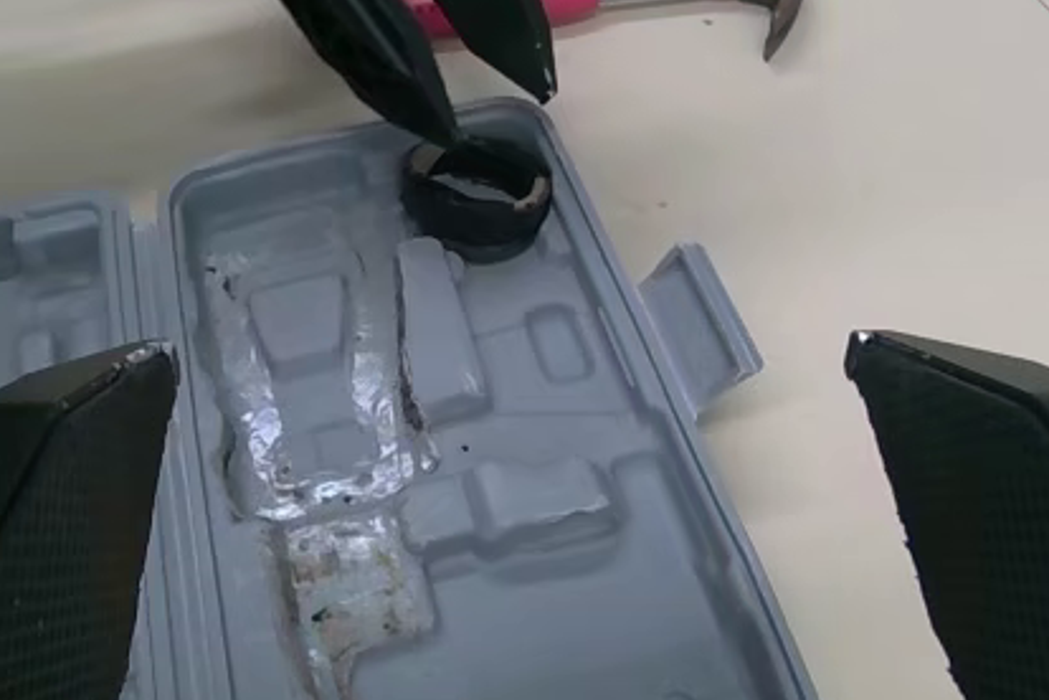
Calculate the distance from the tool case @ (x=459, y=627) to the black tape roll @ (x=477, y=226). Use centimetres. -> 11.0 centimetres
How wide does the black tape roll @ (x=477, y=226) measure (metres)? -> 0.042 metres
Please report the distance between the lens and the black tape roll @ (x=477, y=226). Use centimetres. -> 28.5 centimetres
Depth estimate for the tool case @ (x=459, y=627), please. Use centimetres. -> 22.8 centimetres
